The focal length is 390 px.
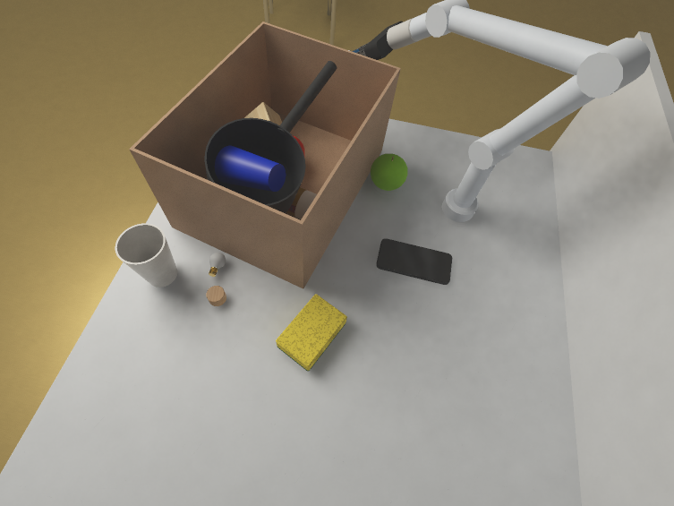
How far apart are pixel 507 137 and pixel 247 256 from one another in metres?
0.494

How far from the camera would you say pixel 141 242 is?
0.680m

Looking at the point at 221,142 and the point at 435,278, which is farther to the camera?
the point at 435,278

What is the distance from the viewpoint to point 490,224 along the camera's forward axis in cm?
83.8

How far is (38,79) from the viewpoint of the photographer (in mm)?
2088

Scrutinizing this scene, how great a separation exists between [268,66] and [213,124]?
0.693 ft

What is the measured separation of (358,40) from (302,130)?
6.066 feet

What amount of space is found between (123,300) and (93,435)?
0.726 feet

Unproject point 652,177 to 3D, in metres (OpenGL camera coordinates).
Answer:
(0.478, 0.114, -0.595)

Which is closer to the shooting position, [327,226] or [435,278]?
[327,226]

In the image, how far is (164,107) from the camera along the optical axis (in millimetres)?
2044

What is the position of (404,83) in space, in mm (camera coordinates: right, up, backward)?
(392, 989, -2264)

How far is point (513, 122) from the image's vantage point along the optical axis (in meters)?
0.614

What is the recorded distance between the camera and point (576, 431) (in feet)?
2.100

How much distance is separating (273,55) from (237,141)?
9.49 inches

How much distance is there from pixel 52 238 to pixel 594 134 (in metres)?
1.913

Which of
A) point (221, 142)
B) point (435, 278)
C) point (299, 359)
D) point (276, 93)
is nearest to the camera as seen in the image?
point (299, 359)

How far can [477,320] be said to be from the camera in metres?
0.728

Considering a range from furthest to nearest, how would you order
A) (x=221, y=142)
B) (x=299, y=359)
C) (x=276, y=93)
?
(x=276, y=93) > (x=221, y=142) > (x=299, y=359)

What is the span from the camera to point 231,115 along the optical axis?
0.806 meters

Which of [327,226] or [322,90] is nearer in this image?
[327,226]

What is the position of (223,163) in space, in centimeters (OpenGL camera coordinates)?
(-19.9, 15.6, -67.5)

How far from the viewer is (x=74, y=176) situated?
1782mm
